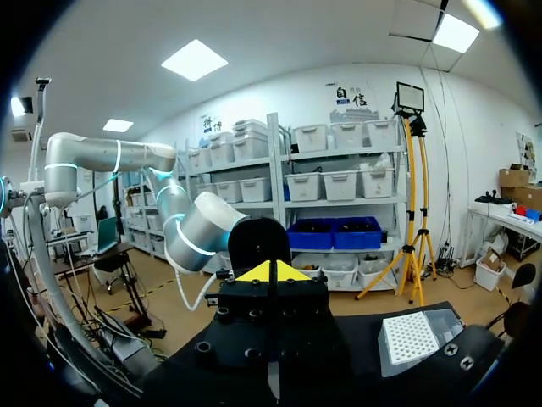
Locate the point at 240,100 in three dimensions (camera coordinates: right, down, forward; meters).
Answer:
(-0.489, -1.412, 2.278)

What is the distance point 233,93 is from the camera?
231.7 centimetres

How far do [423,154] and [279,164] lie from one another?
1.389 meters

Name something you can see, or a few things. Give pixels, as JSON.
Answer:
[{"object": "white tip box", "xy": [412, 337]}]

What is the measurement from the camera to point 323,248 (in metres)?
1.443

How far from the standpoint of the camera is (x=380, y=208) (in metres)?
1.748

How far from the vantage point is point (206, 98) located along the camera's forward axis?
96.66 inches

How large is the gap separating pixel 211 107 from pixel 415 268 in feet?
10.797

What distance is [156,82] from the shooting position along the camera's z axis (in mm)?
1629

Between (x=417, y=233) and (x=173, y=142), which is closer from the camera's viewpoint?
(x=417, y=233)

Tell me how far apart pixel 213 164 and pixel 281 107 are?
1115mm

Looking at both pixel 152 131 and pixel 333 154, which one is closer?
pixel 333 154

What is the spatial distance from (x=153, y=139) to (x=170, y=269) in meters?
2.759

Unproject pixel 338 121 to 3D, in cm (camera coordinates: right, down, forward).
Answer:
(73.0, -88.1, 183.3)

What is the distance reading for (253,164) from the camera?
1.748 meters

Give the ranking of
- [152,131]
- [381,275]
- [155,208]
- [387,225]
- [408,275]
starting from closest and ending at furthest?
1. [381,275]
2. [408,275]
3. [387,225]
4. [155,208]
5. [152,131]

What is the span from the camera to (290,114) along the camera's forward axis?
204.5 cm

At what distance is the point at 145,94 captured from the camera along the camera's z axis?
179.0cm
